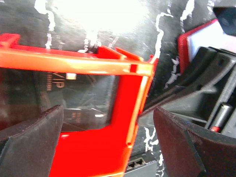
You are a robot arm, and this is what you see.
Tell me whether the dark card marked VIP near (64, 95) is left or right of the end effector. Left.
I'd like the distance from the camera to the dark card marked VIP near (64, 95). Around 19.0 centimetres.
How far am I from the white card near (204, 33), measured at the fingertips? Around 17.6 centimetres.
